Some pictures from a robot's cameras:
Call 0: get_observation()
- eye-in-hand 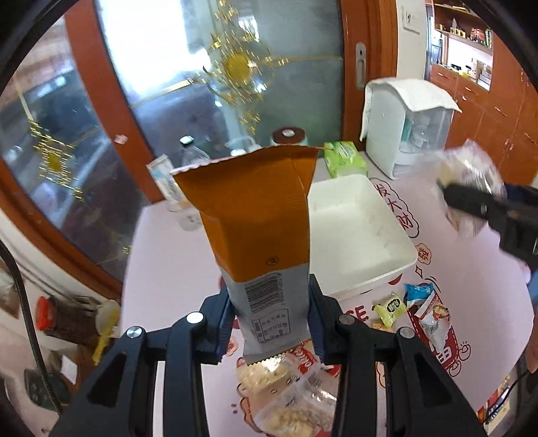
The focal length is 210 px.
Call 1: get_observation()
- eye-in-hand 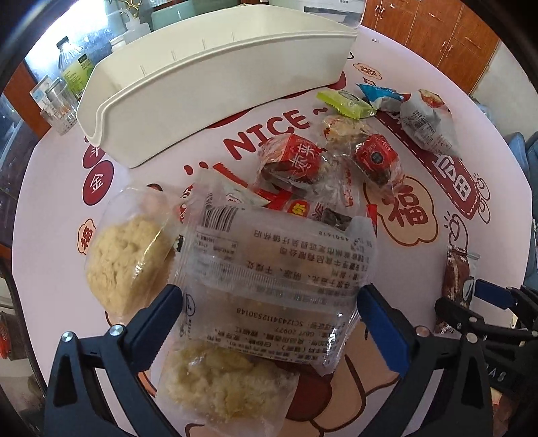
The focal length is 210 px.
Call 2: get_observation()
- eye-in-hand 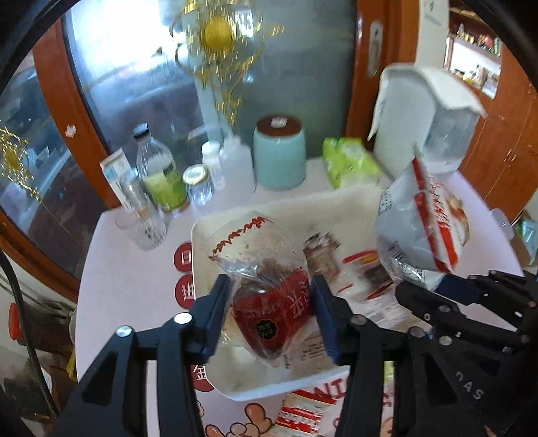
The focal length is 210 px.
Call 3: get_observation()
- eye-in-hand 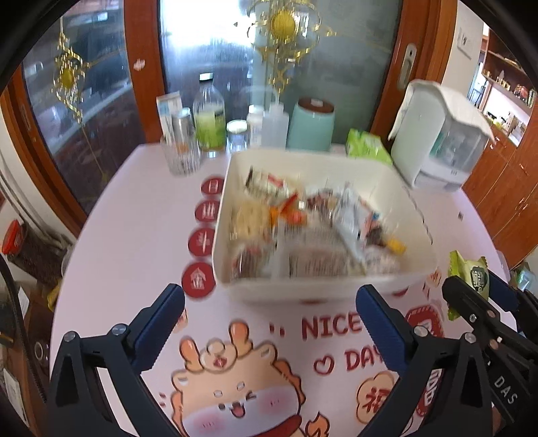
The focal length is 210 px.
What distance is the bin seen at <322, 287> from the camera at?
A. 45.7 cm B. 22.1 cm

B.

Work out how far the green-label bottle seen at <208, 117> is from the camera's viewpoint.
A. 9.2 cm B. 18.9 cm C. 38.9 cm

C.

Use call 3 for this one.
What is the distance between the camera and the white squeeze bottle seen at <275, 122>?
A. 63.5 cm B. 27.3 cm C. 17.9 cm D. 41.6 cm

D.

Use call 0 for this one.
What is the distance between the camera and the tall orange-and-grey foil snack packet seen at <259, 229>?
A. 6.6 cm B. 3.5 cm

A.

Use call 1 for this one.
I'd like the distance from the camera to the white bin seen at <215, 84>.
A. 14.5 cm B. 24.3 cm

A.

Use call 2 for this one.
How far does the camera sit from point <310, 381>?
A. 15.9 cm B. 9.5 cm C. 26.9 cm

A.

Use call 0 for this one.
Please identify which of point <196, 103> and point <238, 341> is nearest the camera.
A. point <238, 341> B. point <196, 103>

A.

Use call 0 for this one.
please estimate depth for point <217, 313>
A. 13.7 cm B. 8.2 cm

B.

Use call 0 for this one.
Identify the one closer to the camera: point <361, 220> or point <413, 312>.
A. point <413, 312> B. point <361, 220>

A.

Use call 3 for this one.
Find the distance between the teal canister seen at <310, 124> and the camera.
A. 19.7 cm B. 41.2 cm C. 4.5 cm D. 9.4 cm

B.

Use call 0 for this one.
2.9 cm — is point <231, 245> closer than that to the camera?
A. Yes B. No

B.

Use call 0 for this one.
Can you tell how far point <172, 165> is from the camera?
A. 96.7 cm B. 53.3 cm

B.

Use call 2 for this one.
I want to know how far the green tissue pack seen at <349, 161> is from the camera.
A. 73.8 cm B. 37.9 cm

B.

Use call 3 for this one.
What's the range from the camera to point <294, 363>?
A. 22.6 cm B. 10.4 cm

A.

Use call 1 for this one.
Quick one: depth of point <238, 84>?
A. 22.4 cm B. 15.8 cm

B.

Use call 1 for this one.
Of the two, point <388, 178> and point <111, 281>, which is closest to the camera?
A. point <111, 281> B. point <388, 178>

A.

